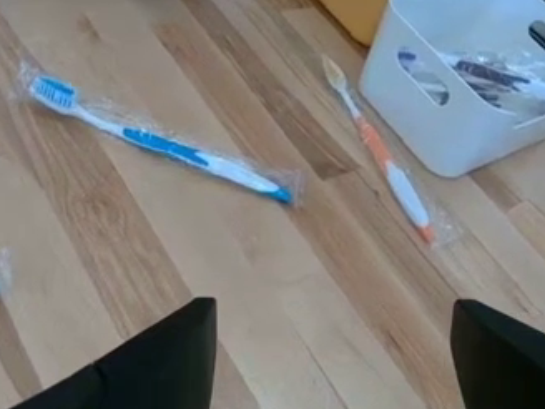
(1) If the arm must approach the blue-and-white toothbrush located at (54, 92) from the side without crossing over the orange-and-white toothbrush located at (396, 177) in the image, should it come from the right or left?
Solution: left
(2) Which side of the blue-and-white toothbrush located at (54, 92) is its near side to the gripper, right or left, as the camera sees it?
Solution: right
